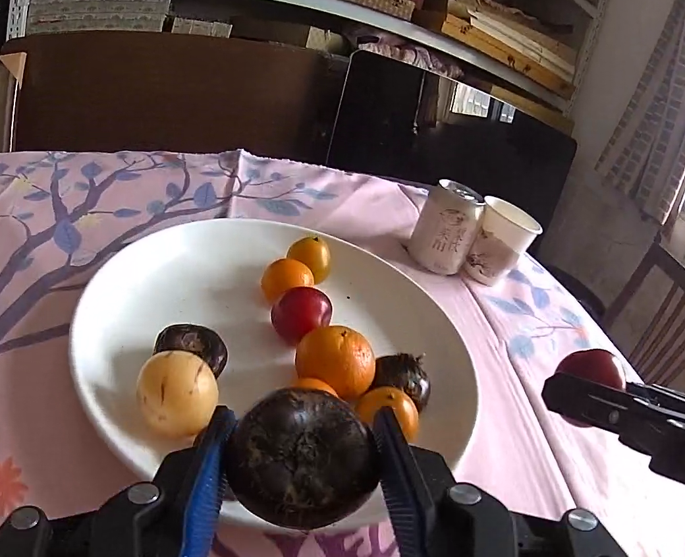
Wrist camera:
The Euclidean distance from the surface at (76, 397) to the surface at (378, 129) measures 41.4 inches.
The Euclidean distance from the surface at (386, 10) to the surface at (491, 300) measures 38.7 inches.
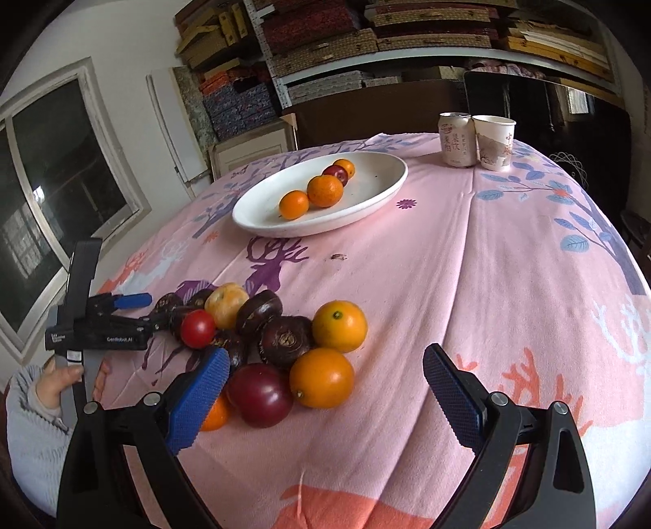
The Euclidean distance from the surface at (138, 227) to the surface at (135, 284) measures 42.5 inches.
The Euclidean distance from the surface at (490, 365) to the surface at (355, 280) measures 5.2 inches.
